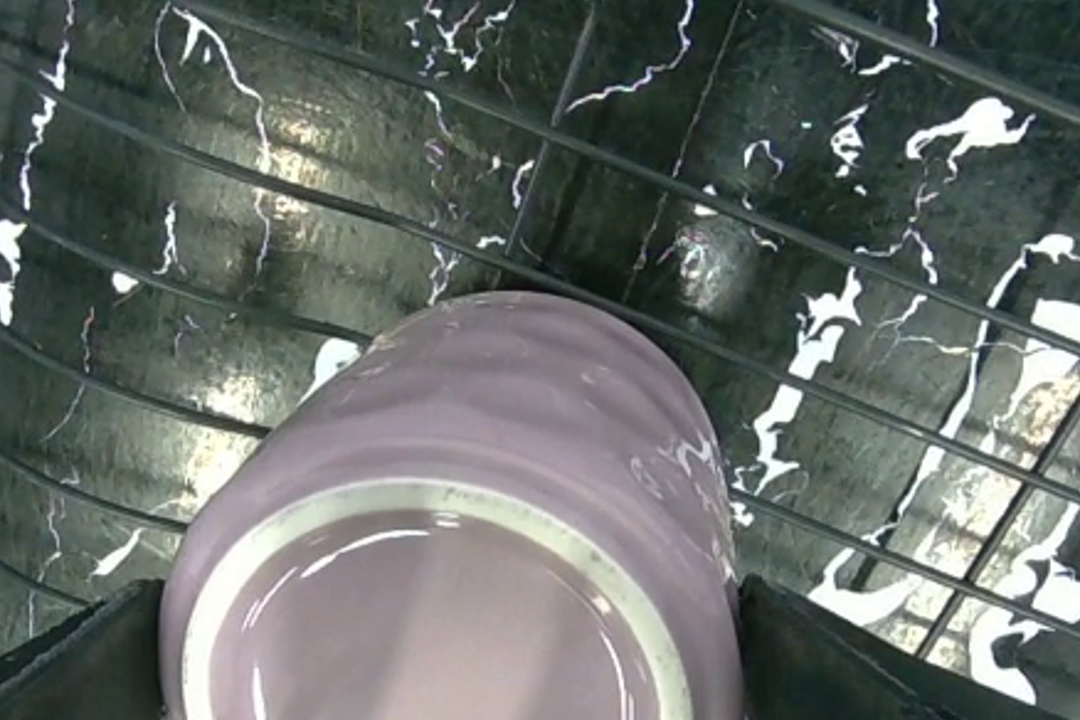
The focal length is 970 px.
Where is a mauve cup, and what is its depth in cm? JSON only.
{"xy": [450, 647], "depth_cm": 12.5}
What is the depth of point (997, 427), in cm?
21.1
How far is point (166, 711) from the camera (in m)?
0.14
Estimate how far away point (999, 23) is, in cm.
18.7
